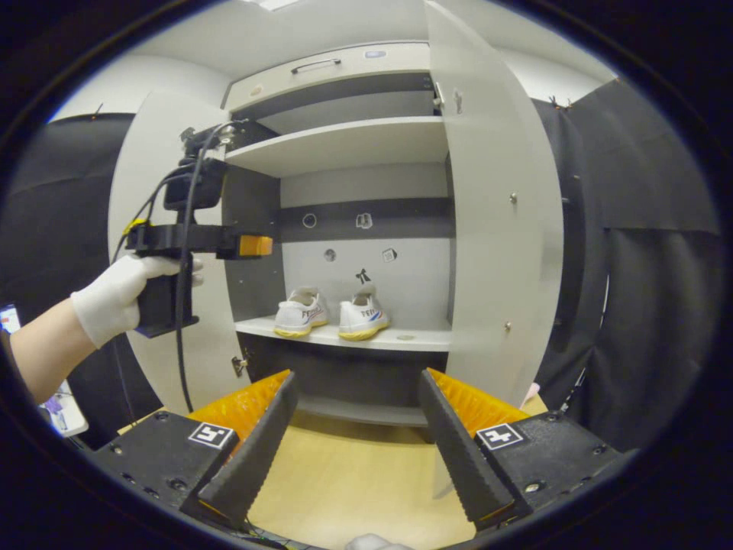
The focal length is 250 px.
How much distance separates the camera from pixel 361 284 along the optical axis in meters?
0.688

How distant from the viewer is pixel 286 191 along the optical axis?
69.1cm

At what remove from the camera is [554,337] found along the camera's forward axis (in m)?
0.760

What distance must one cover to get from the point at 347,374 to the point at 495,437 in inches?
23.65

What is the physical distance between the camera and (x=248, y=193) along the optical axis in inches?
21.50

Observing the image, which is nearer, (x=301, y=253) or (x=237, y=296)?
(x=237, y=296)

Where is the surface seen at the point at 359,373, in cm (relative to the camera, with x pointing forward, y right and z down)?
(61.0, -1.8, 30.2)

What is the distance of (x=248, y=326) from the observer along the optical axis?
0.495m

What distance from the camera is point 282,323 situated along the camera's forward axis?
0.421 meters

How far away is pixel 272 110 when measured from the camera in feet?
1.510

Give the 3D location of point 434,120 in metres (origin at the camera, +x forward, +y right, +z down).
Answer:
(0.342, 0.123, -0.313)

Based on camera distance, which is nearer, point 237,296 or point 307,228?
point 237,296

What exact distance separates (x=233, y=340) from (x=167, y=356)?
0.613 ft

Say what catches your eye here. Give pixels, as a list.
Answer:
- shoe cabinet (354,84)
- cable (179,306)

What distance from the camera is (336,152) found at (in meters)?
0.505

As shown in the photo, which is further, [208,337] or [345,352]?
[345,352]

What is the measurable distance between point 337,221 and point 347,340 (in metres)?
0.398

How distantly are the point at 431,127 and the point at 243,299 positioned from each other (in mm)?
593
